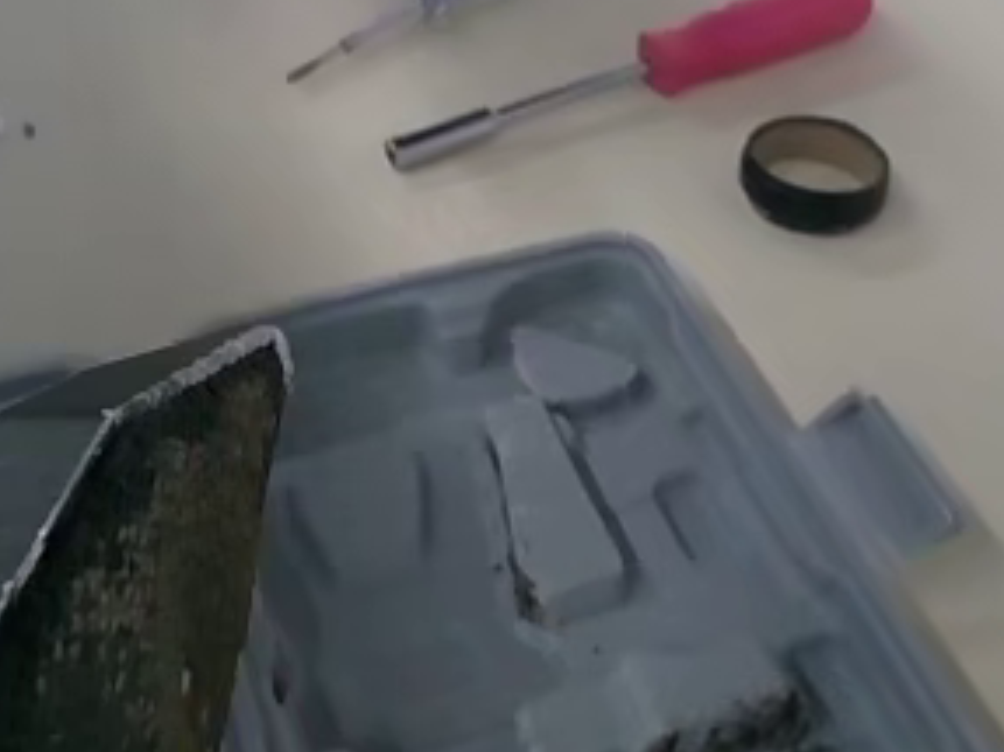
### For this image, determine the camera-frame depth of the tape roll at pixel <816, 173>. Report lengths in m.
~0.396 metres.

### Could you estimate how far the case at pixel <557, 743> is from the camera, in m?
~0.243 metres.

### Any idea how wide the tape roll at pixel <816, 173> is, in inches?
~1.7 inches.

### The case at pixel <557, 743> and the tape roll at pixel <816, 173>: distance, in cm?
~20.2 centimetres.

